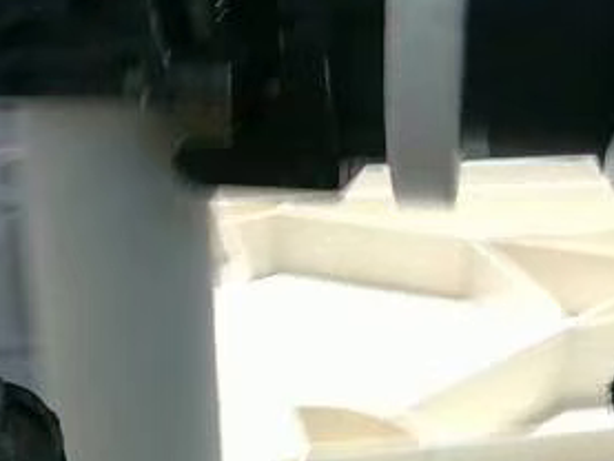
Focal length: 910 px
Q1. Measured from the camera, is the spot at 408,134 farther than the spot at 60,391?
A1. No.

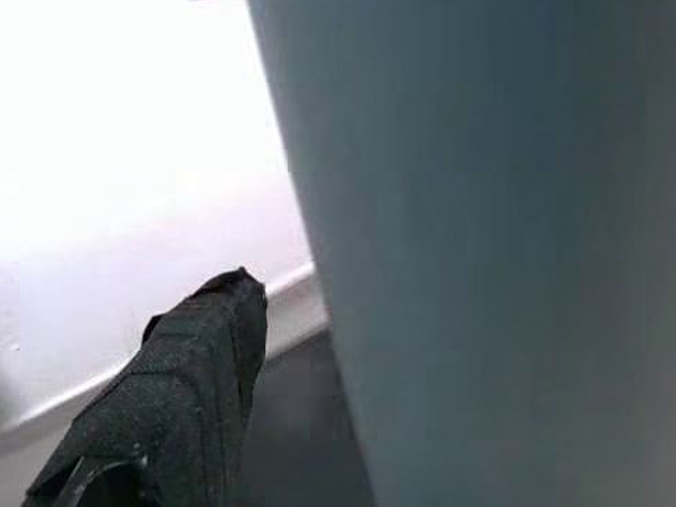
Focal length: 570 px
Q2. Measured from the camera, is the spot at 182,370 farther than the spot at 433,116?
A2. Yes.

